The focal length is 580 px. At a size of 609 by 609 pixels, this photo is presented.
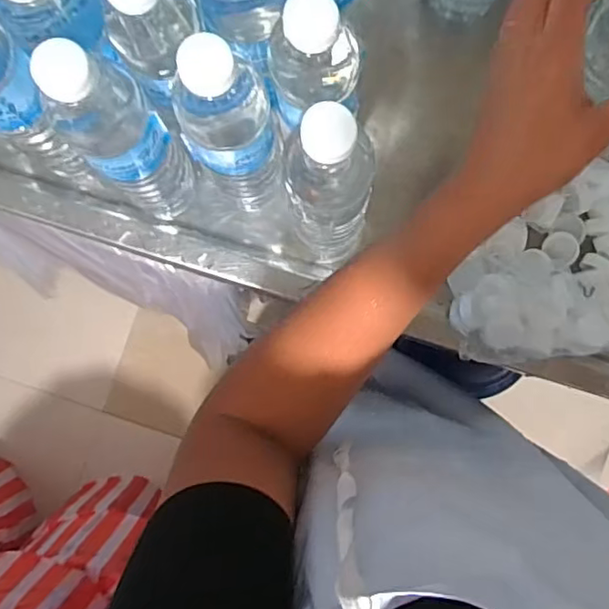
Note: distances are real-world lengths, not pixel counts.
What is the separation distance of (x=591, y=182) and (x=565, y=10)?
224 millimetres

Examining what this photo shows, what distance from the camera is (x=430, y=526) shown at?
0.283 metres

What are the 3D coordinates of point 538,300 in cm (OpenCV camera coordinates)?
(20.4, -0.3, 48.9)

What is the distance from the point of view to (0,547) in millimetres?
1153

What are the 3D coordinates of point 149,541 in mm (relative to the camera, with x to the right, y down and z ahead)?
(-80, 125, 302)

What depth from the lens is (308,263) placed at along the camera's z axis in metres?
0.531

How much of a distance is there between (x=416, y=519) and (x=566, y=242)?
32.0 cm

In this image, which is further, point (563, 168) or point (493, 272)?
point (493, 272)

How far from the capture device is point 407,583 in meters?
0.232

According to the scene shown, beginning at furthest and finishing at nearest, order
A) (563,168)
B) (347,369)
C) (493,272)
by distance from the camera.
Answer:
1. (493,272)
2. (347,369)
3. (563,168)

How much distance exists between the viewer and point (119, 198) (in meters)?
0.517

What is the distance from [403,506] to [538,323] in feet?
0.830

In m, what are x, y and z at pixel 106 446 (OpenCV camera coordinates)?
(-0.512, 0.373, 1.534)

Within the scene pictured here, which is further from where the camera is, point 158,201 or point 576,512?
point 158,201

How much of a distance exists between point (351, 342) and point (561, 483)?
0.168m

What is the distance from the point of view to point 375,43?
1.759 feet

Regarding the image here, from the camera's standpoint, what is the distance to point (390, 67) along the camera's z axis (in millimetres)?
538

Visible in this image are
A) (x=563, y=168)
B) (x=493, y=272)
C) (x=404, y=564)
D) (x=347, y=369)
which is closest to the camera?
(x=404, y=564)

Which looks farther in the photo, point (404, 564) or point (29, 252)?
point (29, 252)

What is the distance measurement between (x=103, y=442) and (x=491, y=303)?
1302 millimetres

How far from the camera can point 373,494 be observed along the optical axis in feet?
1.045

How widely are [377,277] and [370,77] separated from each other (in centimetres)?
26.8

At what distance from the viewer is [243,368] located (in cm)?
37.0
